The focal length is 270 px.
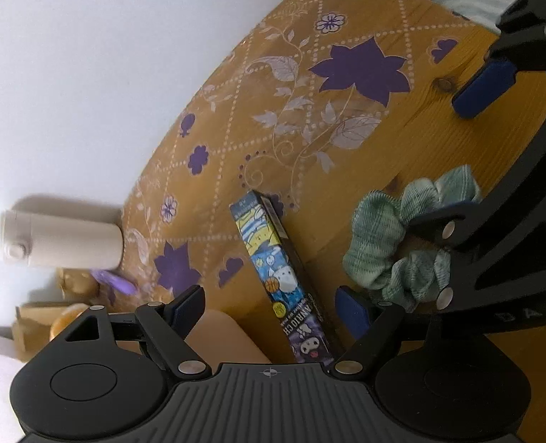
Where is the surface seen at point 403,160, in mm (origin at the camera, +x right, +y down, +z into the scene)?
(77, -37, 144)

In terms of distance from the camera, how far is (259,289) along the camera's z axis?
0.606ft

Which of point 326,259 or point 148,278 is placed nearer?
point 326,259

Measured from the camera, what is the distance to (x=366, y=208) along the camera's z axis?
0.130 meters

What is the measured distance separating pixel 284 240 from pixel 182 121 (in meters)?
0.187

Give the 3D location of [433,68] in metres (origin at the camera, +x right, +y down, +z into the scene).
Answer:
(0.108, -0.104, 0.135)

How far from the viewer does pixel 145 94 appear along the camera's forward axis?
228 mm

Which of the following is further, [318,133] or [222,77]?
[222,77]

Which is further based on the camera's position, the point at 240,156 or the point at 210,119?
the point at 210,119

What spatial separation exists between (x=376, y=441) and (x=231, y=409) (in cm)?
3.1

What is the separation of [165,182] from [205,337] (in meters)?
0.175

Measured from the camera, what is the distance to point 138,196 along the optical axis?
11.41 inches

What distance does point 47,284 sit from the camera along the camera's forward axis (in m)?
0.296

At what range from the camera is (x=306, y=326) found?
14.0 centimetres

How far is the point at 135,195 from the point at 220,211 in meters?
0.151

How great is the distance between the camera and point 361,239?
131mm

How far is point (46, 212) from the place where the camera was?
0.238 metres

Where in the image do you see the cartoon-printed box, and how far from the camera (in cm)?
(285, 278), 15.1 cm
